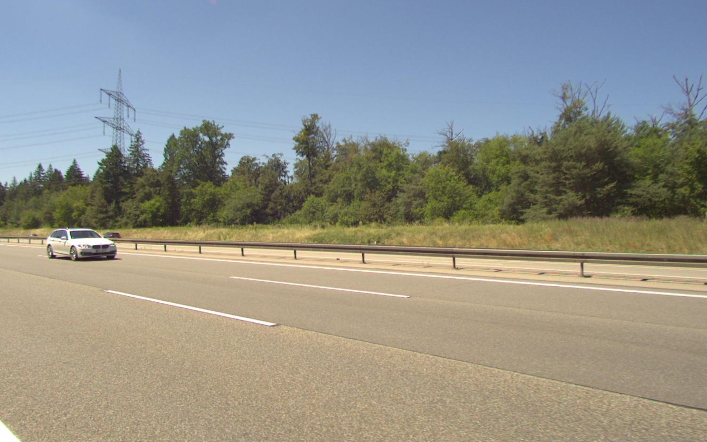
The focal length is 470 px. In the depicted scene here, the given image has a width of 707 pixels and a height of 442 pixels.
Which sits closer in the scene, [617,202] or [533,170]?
[617,202]

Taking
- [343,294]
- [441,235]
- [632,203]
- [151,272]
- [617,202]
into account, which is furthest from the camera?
[632,203]

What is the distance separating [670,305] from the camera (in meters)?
9.09

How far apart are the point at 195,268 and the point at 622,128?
182 ft

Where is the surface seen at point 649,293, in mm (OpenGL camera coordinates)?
(6316, -1507, -10734)

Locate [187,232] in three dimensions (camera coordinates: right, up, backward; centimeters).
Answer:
(-2726, -190, -7478)

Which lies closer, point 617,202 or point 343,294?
point 343,294

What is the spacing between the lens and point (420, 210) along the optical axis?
207 ft

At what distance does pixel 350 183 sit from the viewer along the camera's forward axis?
77558 mm

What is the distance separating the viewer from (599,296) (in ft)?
33.2

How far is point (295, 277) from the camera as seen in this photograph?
13.8m

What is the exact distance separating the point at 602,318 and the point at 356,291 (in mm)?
4975

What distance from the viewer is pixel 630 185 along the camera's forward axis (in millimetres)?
49378

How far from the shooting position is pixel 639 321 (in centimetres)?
749

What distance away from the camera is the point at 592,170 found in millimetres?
48129

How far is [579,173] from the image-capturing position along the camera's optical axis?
158ft

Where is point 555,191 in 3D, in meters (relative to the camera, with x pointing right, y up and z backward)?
(20.99, 2.94, -51.43)

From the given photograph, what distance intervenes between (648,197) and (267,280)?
4700cm

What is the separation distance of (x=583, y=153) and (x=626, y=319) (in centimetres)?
4499

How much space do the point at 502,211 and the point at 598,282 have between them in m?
49.4

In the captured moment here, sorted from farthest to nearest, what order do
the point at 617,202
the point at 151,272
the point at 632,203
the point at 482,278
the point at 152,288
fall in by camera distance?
the point at 632,203 → the point at 617,202 → the point at 151,272 → the point at 482,278 → the point at 152,288

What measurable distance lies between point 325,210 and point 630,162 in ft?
145
